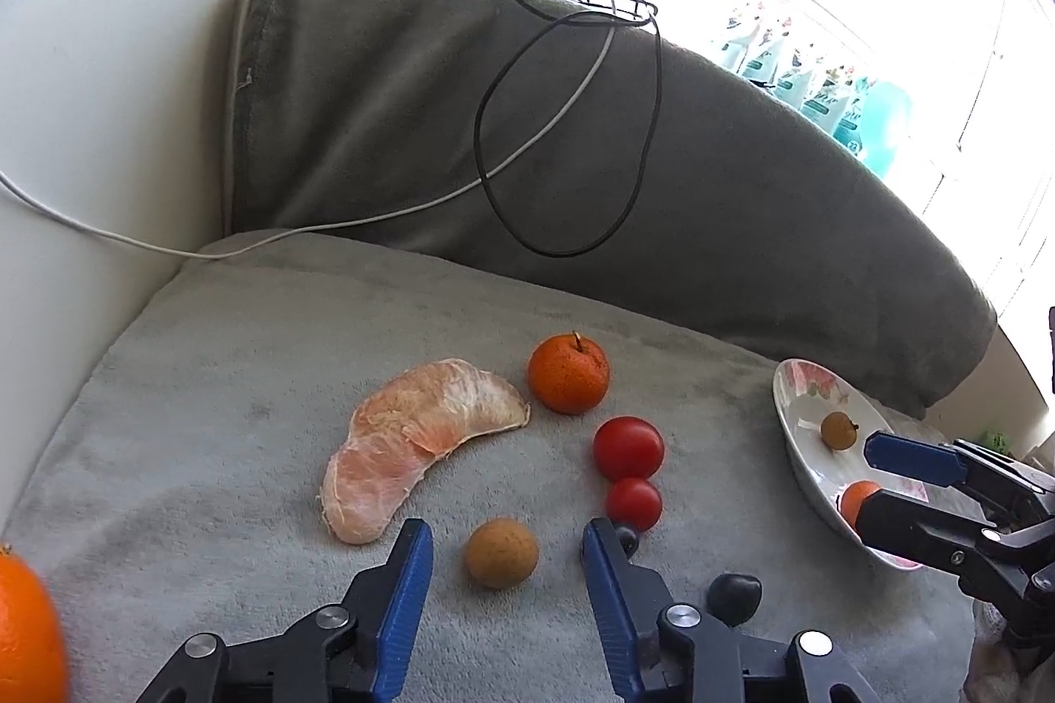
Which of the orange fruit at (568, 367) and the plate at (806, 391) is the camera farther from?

The farther one is the plate.

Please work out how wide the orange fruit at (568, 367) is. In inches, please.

The orange fruit at (568, 367): about 1.6 inches.

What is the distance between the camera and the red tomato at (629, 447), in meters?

0.196 meters or so.

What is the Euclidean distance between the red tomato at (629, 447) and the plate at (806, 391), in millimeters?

About 197 millimeters apart.

